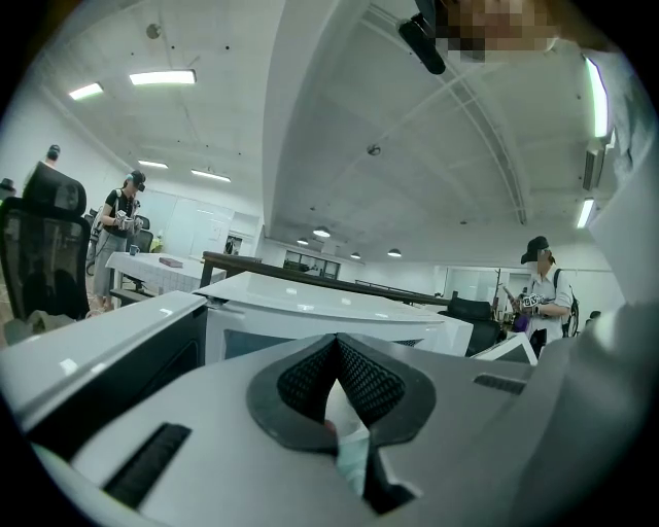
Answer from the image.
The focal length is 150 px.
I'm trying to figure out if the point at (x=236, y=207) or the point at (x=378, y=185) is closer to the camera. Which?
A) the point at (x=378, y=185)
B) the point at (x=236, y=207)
A) the point at (x=378, y=185)
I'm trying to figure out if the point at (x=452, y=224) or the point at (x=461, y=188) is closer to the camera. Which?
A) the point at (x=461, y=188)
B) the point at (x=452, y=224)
A) the point at (x=461, y=188)
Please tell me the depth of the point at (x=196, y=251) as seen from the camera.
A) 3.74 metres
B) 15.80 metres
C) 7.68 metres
A) 3.74 metres
